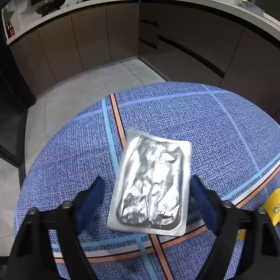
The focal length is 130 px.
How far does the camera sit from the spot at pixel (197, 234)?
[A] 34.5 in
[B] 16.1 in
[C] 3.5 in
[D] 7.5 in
[C]
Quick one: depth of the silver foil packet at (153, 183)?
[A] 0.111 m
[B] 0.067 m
[A]
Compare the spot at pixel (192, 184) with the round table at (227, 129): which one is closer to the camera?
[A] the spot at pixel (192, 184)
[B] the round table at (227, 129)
[A]
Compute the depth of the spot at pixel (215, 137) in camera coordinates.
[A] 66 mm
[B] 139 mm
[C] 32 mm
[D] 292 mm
[B]
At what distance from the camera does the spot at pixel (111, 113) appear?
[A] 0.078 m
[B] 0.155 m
[B]
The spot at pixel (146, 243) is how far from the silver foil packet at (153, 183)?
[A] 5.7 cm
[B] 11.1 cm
[A]
